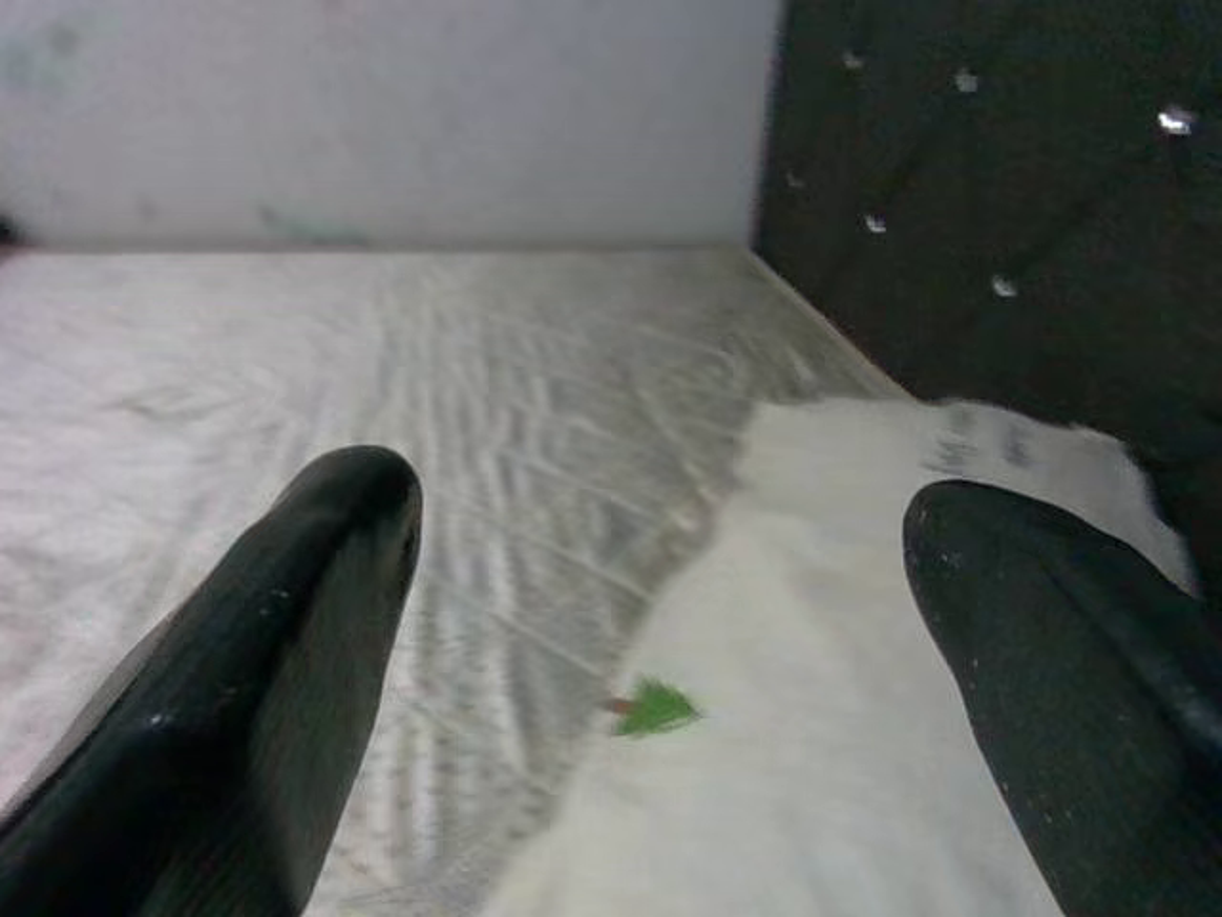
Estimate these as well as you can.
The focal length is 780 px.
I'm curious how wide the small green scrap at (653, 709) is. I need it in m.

0.040 metres.

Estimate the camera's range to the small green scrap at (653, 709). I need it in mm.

389 millimetres.

